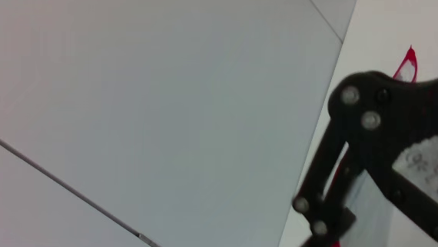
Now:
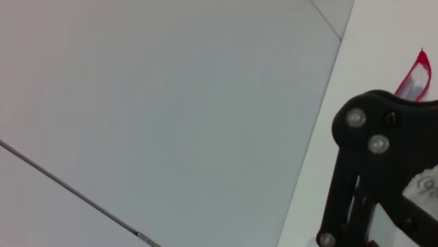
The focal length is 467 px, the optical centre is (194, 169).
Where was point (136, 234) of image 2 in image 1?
[137, 235]
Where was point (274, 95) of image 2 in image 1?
[275, 97]
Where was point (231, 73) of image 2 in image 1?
[232, 75]
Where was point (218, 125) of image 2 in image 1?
[219, 126]
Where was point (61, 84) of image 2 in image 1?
[63, 85]
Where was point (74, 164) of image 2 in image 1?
[75, 165]
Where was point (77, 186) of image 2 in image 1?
[78, 187]
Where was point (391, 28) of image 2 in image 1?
[392, 30]
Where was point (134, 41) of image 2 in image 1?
[135, 42]
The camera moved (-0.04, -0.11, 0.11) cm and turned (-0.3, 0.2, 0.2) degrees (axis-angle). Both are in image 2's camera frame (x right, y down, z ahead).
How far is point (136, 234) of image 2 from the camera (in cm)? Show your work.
In image 1: (137, 235)
Lens distortion: small
Without the rotation = (137, 235) rotated by (0.3, -0.2, -0.2) degrees = (136, 233)
Shift in y = 233 - 234 = -1 px, too small to triangulate
Depth ≈ 40.2 cm
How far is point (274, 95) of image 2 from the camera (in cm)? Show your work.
In image 1: (275, 97)
Lens distortion: small
Without the rotation = (275, 97) rotated by (0.3, -0.2, -0.2) degrees = (273, 94)
Shift in x = 273 - 274 = -1 px, too small to triangulate
Depth ≈ 55.6 cm
